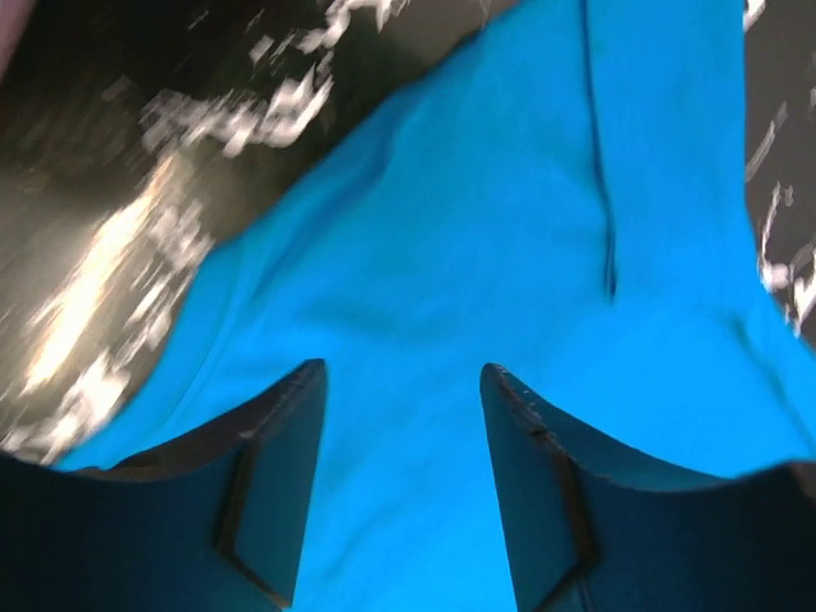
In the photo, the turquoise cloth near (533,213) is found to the right of the gripper.
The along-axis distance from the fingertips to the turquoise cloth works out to nine centimetres.
